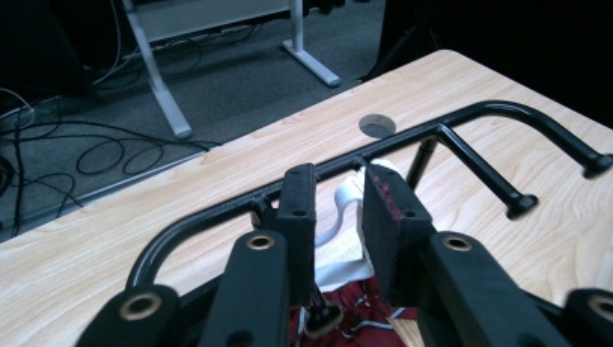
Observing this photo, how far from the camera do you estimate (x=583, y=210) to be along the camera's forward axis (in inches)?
13.67

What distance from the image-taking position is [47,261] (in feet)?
1.007

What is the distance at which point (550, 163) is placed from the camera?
39.3 centimetres

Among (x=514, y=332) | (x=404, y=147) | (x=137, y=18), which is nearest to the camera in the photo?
(x=514, y=332)

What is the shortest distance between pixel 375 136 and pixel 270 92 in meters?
1.232

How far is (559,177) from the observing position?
37.9cm

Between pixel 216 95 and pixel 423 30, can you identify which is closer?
pixel 423 30

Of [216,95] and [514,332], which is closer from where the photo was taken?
[514,332]

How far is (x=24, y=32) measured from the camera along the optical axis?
111.9 centimetres

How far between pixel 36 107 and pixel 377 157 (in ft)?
6.201

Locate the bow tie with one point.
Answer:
(357, 313)

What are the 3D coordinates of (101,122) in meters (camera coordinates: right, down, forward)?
(-0.899, -0.222, 1.429)

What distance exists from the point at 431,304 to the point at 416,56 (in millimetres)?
1589

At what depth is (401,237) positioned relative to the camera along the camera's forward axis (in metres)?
0.074

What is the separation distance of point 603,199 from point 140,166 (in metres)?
1.329

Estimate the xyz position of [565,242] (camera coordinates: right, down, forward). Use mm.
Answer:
(259, 68, 323)

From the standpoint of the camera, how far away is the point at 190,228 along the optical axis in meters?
0.113

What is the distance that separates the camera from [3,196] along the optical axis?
1167mm
